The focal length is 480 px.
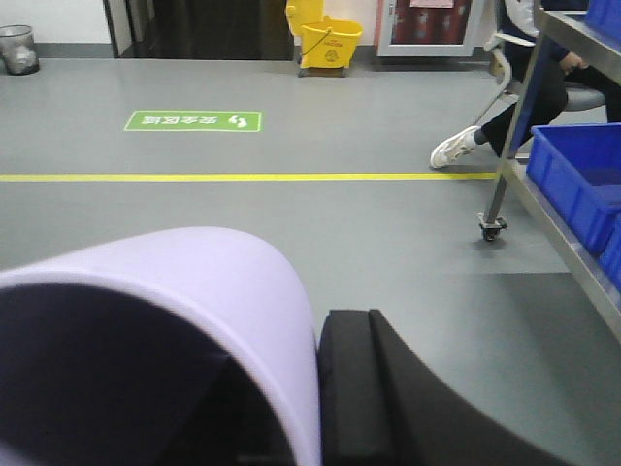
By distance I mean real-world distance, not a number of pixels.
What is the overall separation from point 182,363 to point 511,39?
7.747ft

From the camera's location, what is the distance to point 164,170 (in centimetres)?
233.3

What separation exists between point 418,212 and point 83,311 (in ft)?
6.694

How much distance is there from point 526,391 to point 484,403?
0.479ft

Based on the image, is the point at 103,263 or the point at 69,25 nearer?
the point at 103,263

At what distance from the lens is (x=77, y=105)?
2884mm

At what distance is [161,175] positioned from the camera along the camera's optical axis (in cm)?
229.2

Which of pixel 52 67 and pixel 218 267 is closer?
pixel 218 267

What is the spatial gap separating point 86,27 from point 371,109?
200.3cm

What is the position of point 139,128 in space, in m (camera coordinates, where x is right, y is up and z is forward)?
(-0.939, 0.482, 2.673)

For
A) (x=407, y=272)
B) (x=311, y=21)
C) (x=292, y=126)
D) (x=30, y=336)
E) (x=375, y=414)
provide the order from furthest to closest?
(x=311, y=21) > (x=292, y=126) > (x=407, y=272) > (x=30, y=336) > (x=375, y=414)

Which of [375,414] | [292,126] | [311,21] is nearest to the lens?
[375,414]

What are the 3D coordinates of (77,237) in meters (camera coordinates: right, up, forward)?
(-0.917, -0.087, 1.913)

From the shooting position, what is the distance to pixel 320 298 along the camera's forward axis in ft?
5.459

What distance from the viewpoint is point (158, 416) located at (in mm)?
144

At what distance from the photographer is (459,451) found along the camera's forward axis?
64 millimetres

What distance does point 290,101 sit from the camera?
3.017 meters

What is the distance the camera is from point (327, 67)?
3360 mm

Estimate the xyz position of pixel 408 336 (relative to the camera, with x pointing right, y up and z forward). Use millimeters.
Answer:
(317, -387, 1537)

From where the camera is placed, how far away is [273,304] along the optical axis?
103mm

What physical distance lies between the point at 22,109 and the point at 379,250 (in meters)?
2.278

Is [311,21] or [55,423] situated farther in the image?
[311,21]

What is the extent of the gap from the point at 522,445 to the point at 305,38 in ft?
11.104
